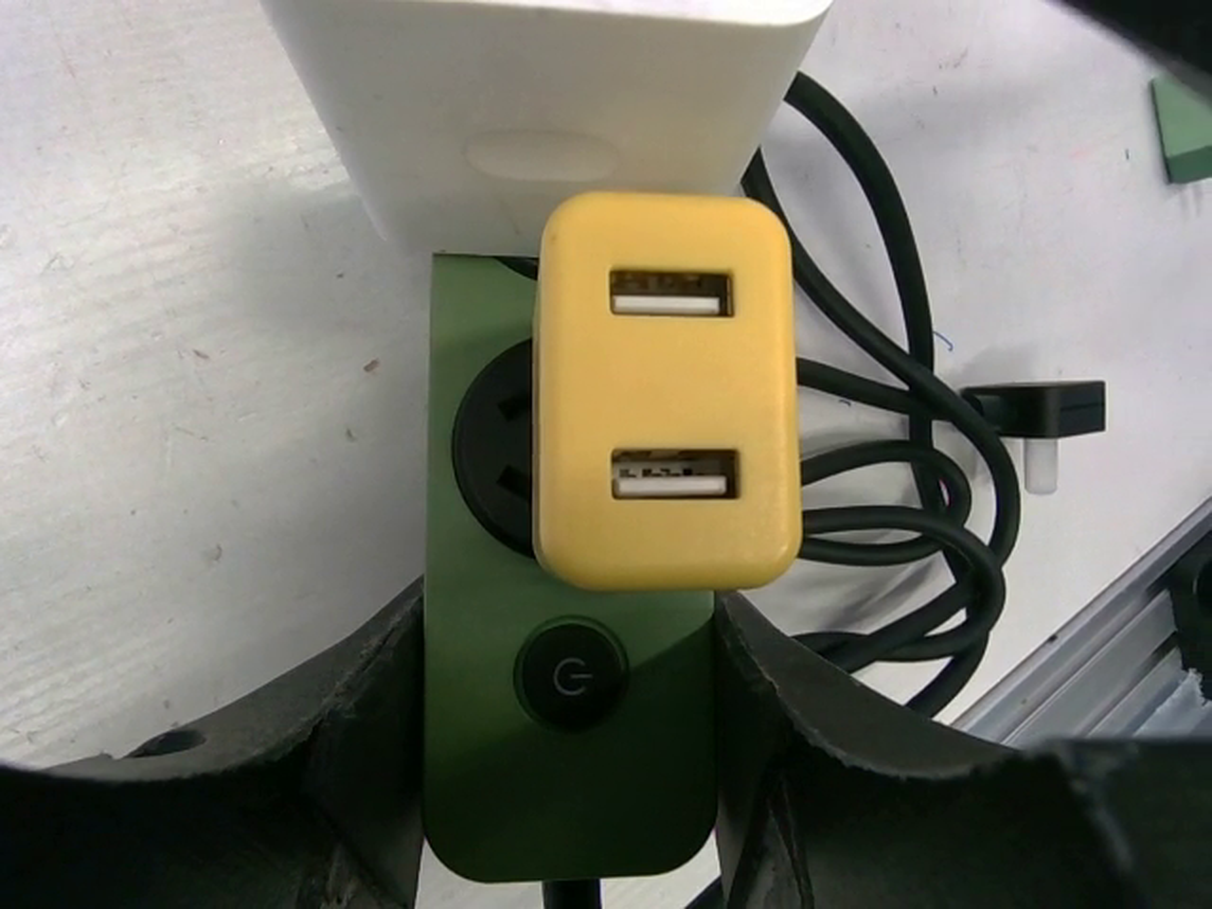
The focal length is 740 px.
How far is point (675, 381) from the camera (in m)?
0.072
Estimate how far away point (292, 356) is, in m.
0.156
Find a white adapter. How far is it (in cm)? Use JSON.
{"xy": [474, 112], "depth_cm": 7.4}
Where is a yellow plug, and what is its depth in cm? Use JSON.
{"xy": [667, 440], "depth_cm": 7.1}
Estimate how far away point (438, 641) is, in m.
0.107
